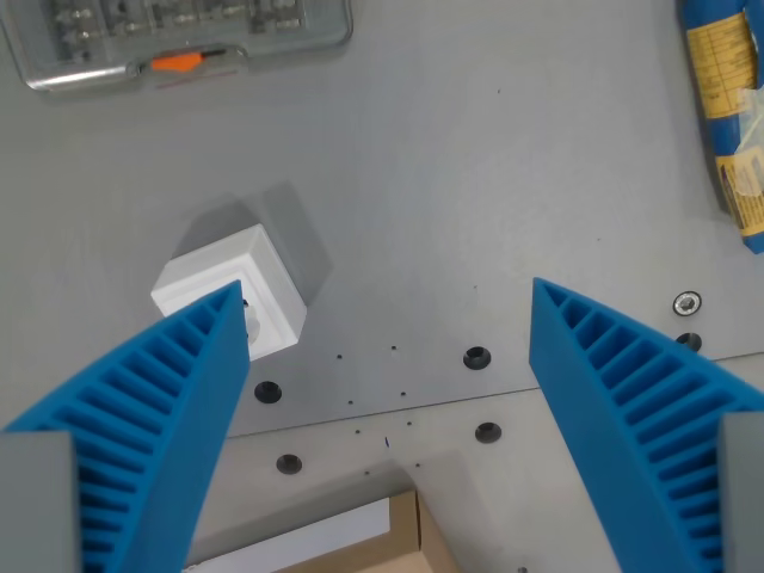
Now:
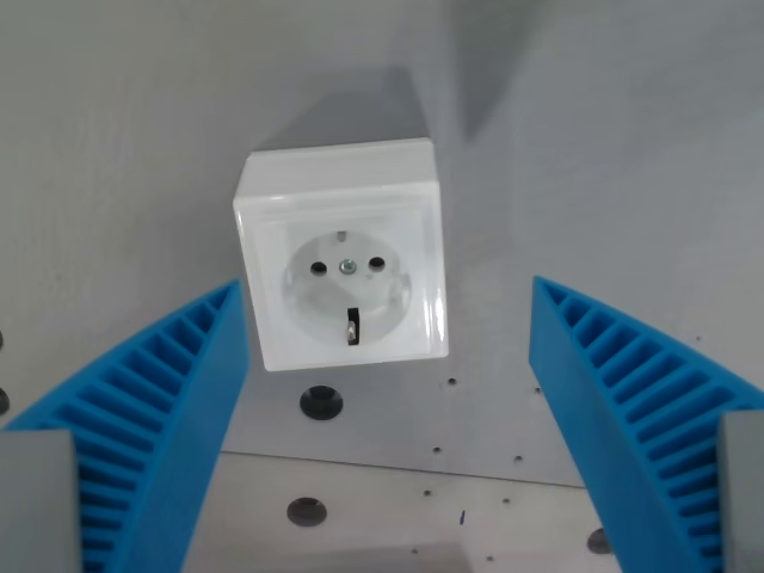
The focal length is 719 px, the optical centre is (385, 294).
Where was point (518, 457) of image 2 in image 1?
[403, 393]
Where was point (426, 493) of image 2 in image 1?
[357, 432]
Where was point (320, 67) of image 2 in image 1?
[187, 205]
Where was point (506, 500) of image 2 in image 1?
[409, 423]
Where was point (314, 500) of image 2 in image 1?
[291, 455]
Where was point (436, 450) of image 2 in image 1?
[350, 403]
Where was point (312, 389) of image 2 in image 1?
[261, 385]
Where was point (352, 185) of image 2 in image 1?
[208, 266]
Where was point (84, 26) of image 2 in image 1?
[61, 224]
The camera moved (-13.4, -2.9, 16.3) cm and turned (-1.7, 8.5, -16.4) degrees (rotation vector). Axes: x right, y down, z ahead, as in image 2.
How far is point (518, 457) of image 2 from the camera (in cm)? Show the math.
Same point in image 1: (403, 393)
Lens distortion: small
Corrected for the turn = (403, 393) rotated by (1.7, -8.5, 16.4) degrees = (271, 358)
Shift in x = 271 - 518 = -247 px
Pixels from centre = 271 - 385 = -114 px
Depth = (focal length * move right - pixels from centre * move ahead) / shift = (719 * (-13.4) - (-114) * 16.3) / (-247) = (-9634.6 - (-1858.2)) / (-247) = -7776.4 / (-247) = 31.5 cm
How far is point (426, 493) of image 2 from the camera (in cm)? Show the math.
Same point in image 1: (357, 432)
Lens distortion: small
Corrected for the turn = (357, 432) rotated by (1.7, -8.5, 16.4) degrees = (215, 384)
Shift in x = 215 - 426 = -211 px
Pixels from centre = 215 - 385 = -170 px
Depth = (focal length * move right - pixels from centre * move ahead) / shift = (719 * (-13.4) - (-170) * 16.3) / (-211) = (-9634.6 - (-2771)) / (-211) = -6863.6 / (-211) = 32.5 cm
